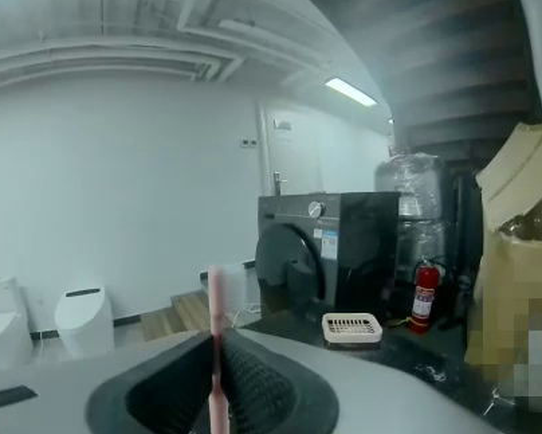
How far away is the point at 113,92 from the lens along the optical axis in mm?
1370

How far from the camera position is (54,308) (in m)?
1.052

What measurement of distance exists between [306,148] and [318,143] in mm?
298

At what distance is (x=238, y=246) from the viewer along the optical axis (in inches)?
88.82

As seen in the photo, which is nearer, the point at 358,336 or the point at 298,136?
the point at 358,336

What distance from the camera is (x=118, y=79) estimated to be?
1386 mm

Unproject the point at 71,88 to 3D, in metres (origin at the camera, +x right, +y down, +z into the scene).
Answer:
(-1.716, -1.254, 1.109)

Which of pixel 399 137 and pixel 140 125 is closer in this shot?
pixel 140 125

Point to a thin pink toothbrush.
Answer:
(216, 290)

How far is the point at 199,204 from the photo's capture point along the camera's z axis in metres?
1.958

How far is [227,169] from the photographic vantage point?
214.8 cm

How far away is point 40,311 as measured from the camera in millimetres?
961

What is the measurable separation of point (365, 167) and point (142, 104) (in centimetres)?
377.3

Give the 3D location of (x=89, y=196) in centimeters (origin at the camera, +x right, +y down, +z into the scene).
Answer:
(-154.0, -20.0, 130.0)

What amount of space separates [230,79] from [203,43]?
71.0cm

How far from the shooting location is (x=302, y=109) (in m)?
2.847

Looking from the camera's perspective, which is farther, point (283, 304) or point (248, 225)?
point (248, 225)

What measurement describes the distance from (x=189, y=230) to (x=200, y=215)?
189 millimetres
